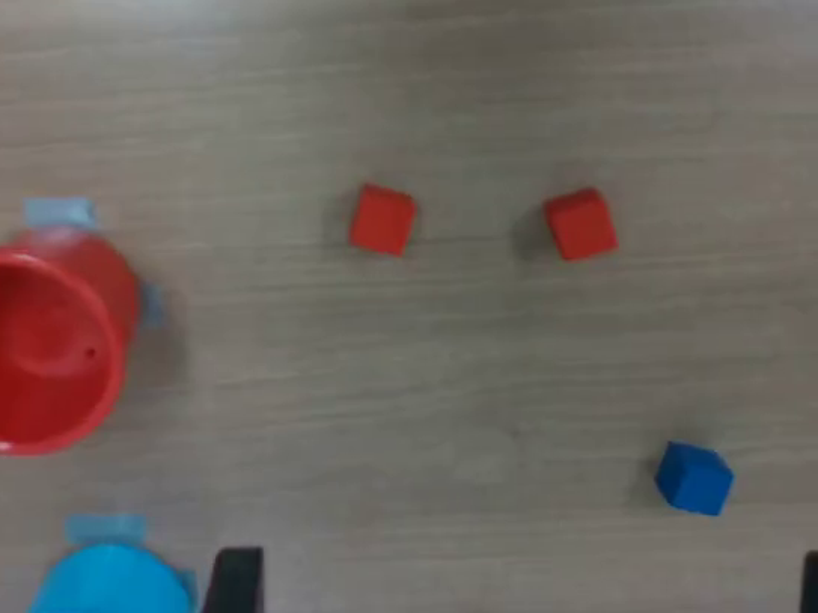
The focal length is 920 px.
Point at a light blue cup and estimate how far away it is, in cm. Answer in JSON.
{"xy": [106, 576], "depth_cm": 47.5}
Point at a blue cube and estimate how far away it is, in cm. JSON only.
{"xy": [695, 478], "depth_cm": 46.4}
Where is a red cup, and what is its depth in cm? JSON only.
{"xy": [20, 330], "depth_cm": 46.6}
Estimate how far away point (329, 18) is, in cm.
42.9
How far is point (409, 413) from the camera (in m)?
0.48
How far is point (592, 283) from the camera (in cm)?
46.3
